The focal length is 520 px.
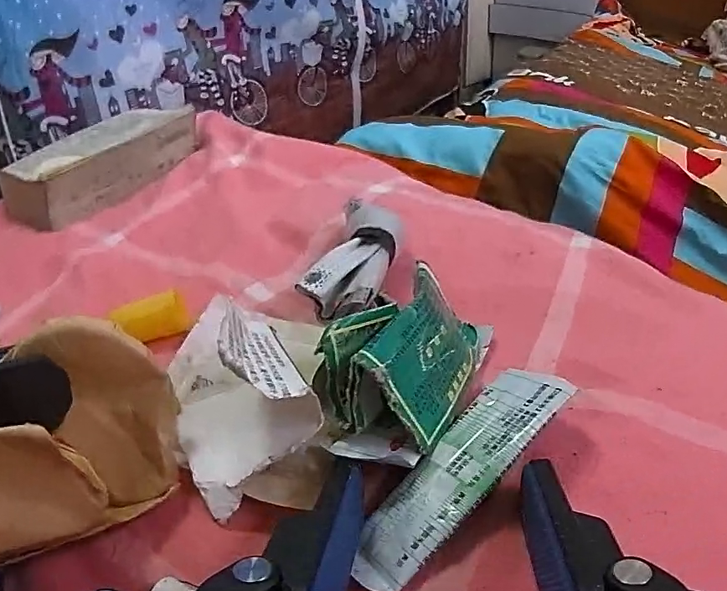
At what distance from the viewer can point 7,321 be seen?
0.192 m

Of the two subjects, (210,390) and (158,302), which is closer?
(210,390)

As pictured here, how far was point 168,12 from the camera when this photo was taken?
0.709m

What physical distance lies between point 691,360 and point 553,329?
52 millimetres

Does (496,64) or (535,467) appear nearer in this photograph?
(535,467)

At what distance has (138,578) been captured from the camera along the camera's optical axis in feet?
0.336

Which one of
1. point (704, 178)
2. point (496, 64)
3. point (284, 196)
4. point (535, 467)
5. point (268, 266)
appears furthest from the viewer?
point (496, 64)

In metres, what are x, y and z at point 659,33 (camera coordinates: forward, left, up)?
(1.672, -1.164, 1.119)

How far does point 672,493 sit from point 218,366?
0.135 m

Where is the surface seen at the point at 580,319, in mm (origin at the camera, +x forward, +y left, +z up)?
(172, -77, -8)

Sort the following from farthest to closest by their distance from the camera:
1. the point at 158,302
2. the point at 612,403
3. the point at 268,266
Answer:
the point at 268,266 → the point at 158,302 → the point at 612,403

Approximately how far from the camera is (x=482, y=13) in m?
1.748

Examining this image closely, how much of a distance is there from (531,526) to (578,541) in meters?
0.021

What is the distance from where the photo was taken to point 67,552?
0.352 ft

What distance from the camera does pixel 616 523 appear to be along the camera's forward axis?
0.106 m

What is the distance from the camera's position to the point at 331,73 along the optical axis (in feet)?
3.536

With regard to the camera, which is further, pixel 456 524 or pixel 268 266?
pixel 268 266

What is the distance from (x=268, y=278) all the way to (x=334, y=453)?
3.99 inches

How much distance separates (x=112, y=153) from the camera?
28.4cm

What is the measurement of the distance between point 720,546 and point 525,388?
0.227 feet

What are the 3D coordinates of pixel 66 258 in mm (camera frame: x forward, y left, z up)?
(230, 151, 21)

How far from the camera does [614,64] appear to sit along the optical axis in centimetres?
114.8

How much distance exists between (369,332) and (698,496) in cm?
9.9
